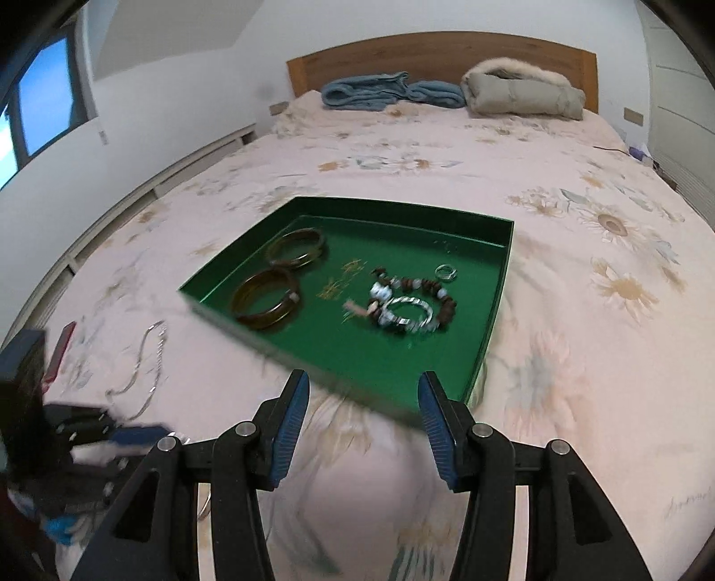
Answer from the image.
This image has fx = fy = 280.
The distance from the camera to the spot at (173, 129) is 107.6 centimetres.
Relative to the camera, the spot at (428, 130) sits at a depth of 72.3 centimetres.
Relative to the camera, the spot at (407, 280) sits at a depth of 23.8 centimetres.
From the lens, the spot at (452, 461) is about 6.9 centimetres away.
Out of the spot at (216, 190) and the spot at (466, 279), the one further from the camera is the spot at (216, 190).
